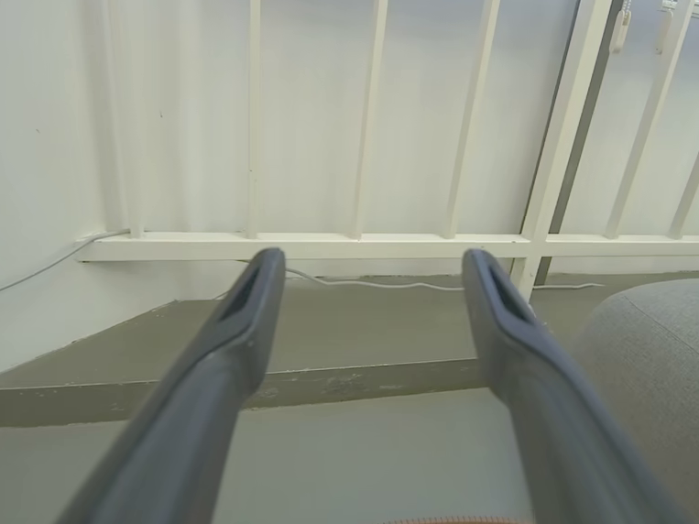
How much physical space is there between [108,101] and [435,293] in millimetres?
742

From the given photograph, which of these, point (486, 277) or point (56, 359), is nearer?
point (486, 277)

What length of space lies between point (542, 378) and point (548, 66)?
1.047 meters

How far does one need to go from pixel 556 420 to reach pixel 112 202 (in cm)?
78.7

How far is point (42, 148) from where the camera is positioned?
2.017 feet

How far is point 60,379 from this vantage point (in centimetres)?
68.4

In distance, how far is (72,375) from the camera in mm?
694

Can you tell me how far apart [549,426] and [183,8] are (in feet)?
2.755

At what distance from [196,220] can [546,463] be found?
909 millimetres

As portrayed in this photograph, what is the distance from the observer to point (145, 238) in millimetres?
742

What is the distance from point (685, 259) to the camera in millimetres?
1165

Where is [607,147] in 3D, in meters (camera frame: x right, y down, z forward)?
(0.606, -0.268, 1.023)

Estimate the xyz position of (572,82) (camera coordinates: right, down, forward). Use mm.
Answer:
(405, -326, 789)

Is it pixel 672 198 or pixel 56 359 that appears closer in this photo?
pixel 56 359

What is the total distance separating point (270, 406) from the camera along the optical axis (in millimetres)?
768

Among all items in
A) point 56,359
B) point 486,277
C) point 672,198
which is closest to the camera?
point 486,277

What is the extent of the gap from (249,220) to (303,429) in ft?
1.166

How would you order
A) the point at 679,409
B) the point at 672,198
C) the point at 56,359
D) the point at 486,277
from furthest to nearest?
1. the point at 672,198
2. the point at 56,359
3. the point at 679,409
4. the point at 486,277

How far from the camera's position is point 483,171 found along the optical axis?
1.009 meters

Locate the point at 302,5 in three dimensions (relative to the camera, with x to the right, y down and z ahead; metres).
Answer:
(-0.087, -0.476, 0.808)

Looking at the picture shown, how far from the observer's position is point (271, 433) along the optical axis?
72.2cm

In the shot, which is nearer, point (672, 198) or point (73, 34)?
point (73, 34)

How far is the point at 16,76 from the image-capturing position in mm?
557
